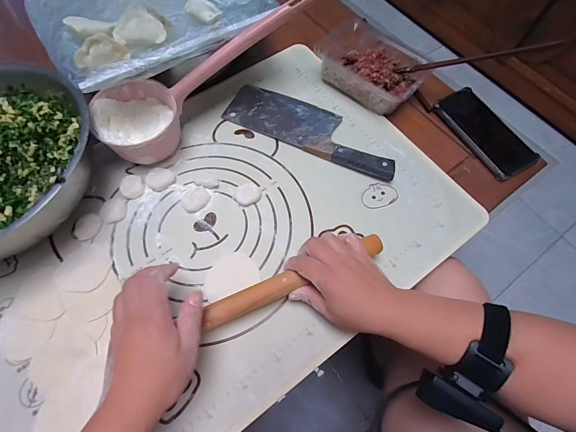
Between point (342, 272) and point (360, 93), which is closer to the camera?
point (342, 272)

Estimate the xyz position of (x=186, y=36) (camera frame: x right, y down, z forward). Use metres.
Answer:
(-0.134, -0.237, 0.415)

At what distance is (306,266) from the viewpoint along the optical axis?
350 millimetres

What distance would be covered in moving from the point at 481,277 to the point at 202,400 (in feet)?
3.06

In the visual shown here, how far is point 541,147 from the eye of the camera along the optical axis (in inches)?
49.87

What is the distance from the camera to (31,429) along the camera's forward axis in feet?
1.12

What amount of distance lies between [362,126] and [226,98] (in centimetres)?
23.6

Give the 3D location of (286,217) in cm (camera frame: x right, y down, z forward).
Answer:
(-0.2, 0.2, 44.8)

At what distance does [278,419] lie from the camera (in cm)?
75.3

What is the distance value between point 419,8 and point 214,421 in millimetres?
1798

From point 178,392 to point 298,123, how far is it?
0.40 metres

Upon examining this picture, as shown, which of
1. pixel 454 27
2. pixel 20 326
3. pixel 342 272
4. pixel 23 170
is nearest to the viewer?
pixel 342 272

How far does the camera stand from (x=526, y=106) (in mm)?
1266

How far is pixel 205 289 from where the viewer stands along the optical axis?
1.311 ft

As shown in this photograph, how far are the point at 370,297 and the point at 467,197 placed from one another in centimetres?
24.6

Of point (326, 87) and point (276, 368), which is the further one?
point (326, 87)

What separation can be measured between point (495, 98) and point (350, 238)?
4.555ft

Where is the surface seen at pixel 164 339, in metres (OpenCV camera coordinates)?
(-0.110, 0.110, 0.280)

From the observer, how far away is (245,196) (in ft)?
1.48

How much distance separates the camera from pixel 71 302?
391 mm

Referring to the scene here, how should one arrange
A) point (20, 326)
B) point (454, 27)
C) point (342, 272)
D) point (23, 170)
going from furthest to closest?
point (454, 27)
point (23, 170)
point (20, 326)
point (342, 272)

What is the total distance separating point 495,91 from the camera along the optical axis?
1340 mm

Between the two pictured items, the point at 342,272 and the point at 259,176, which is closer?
the point at 342,272
